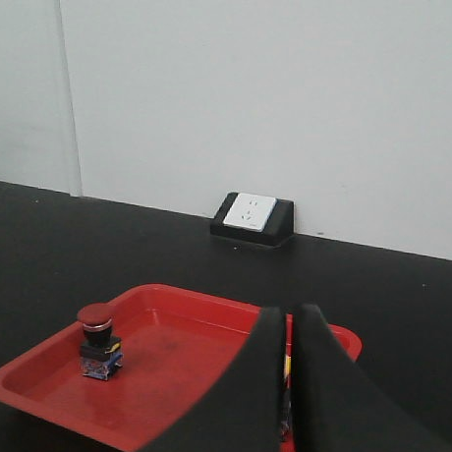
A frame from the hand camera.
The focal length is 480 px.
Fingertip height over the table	28.3 cm
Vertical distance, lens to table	35.1 cm
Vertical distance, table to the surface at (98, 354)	3.7 cm
